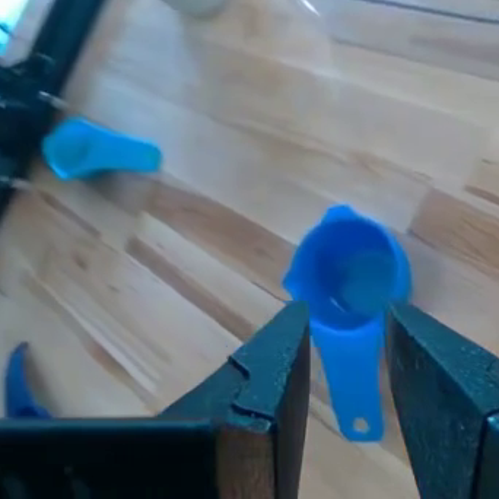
Tell the distance of the fingers tips to the blue cup at (347, 277). Measure in inches.
Answer:
9.3 in
